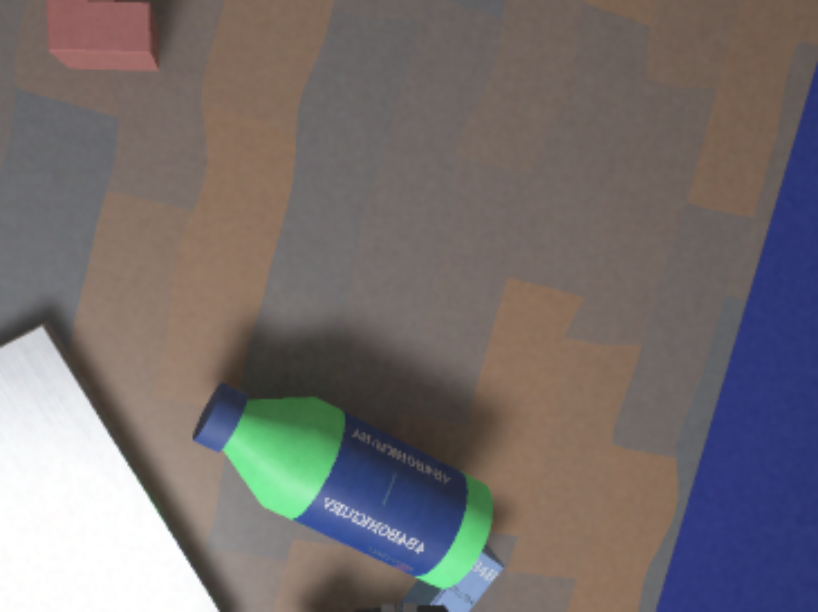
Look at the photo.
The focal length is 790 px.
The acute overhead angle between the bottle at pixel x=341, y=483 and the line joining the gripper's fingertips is 33 degrees.
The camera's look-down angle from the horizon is 73 degrees.
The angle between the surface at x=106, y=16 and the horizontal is 0 degrees.
